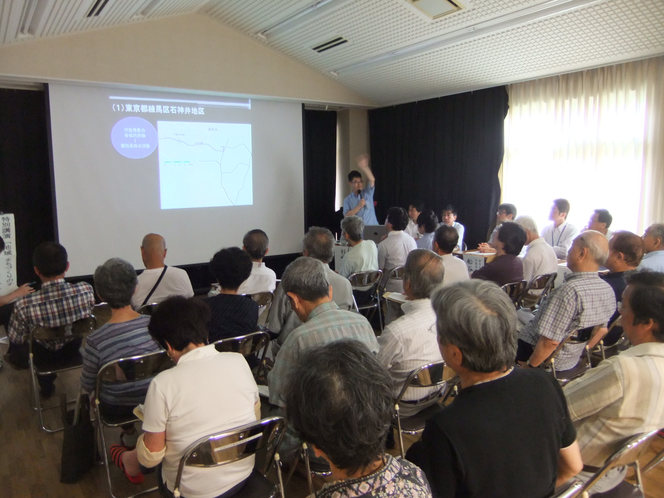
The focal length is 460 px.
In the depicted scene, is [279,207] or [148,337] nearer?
[148,337]

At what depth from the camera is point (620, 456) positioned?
1310mm

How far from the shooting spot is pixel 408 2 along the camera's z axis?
14.1ft

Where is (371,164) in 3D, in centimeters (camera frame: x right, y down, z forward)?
(67, -144, 783)

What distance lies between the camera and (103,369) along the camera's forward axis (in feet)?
6.42

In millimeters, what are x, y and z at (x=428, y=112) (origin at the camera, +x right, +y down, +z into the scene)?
(1431, -2030, 6825)

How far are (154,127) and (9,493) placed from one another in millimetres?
4153

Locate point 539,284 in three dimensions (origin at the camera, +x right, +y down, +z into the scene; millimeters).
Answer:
(1652, 284, 3650)

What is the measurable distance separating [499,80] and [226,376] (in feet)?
17.9

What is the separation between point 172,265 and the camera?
18.9 ft

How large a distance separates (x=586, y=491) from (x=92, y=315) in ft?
9.11

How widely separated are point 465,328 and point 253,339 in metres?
1.42

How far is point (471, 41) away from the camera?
4.77m

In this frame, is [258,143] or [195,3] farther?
[258,143]

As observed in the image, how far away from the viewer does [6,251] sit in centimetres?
422

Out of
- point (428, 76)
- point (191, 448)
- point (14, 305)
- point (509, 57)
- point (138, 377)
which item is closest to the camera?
point (191, 448)

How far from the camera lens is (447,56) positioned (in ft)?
17.1

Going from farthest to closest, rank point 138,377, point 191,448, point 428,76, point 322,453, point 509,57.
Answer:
point 428,76 > point 509,57 > point 138,377 > point 191,448 > point 322,453

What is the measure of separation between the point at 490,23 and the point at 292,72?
2687 mm

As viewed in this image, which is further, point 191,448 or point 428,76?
point 428,76

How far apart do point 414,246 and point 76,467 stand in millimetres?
3370

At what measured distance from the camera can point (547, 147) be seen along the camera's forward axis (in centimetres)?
560

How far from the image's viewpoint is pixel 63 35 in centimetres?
457
